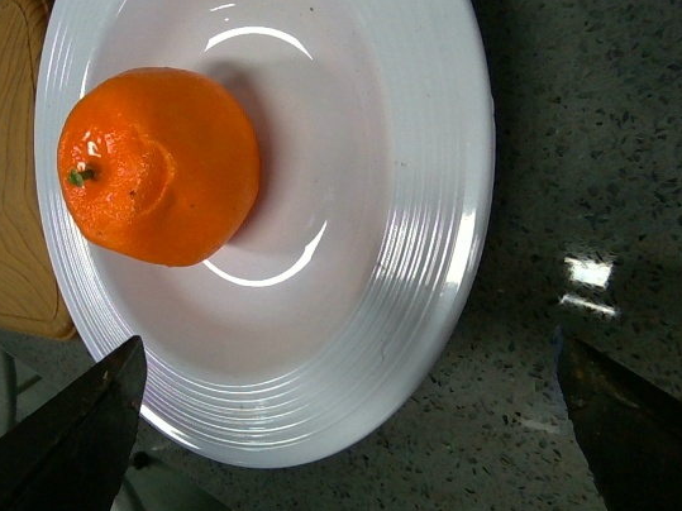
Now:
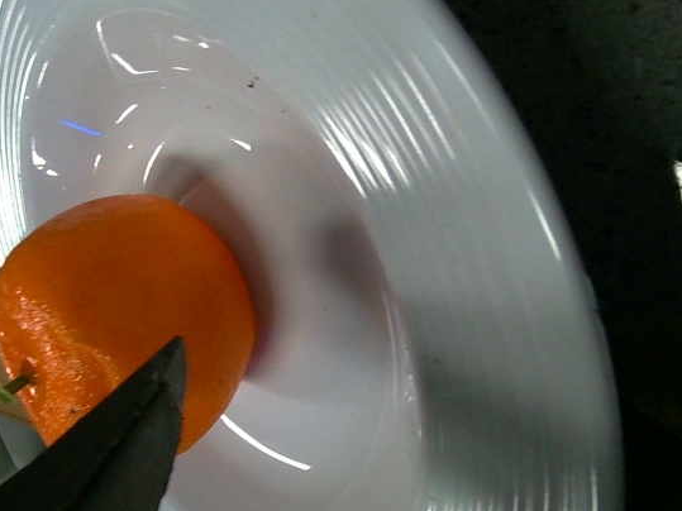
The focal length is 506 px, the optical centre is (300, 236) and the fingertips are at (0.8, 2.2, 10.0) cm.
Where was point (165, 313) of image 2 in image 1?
[213, 146]
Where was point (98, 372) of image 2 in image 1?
[160, 167]
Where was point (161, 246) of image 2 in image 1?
[217, 105]
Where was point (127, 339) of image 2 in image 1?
[187, 150]
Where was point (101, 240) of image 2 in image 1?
[180, 86]
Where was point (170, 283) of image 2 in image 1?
[219, 131]
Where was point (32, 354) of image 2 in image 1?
[105, 153]
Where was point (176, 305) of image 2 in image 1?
[221, 144]
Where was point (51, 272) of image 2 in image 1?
[142, 95]
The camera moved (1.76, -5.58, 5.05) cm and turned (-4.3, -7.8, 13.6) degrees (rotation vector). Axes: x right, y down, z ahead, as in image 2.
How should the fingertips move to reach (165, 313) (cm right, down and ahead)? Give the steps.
In image 1: (213, 146)
Lens distortion: small
Corrected for the turn = (213, 146) rotated by (4.3, 7.8, -13.6) degrees = (258, 123)
Parallax in y = 123 - 313 = -190 px
Pixels from centre = 123 - 236 = -113 px
Depth = (focal length · move down - pixels from centre · move ahead) / parallax = (506 · (-5.58) - (-113) · 5.05) / (-190) = (-2823.48 - (-570.65)) / (-190) = -2252.83 / (-190) = 11.9 cm
Right of the camera = (x - centre x) · depth / focal length = (165 - 300) · 11.9 / 506 = -3.2 cm
Down from the camera = (y - centre y) · depth / focal length = (313 - 236) · 11.9 / 506 = 1.8 cm
Offset = (right, down, depth) - fingertips = (-3.2, 1.8, 11.9) - (0.8, 2.2, 10.0) = (-4.0, -0.4, 1.9) cm
Between the fingers? no
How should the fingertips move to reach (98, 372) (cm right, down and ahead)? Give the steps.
In image 1: (160, 167)
Lens distortion: small
Corrected for the turn = (160, 167) rotated by (4.3, 7.8, -13.6) degrees = (214, 157)
Parallax in y = 157 - 372 = -215 px
Pixels from centre = 157 - 236 = -79 px
Depth = (focal length · move down - pixels from centre · move ahead) / parallax = (506 · (-5.58) - (-79) · 5.05) / (-215) = (-2823.48 - (-398.95)) / (-215) = -2424.53 / (-215) = 11.3 cm
Right of the camera = (x - centre x) · depth / focal length = (98 - 300) · 11.3 / 506 = -4.5 cm
Down from the camera = (y - centre y) · depth / focal length = (372 - 236) · 11.3 / 506 = 3.0 cm
Offset = (right, down, depth) - fingertips = (-4.5, 3.0, 11.3) - (0.8, 2.2, 10.0) = (-5.3, 0.8, 1.3) cm
Between the fingers? no
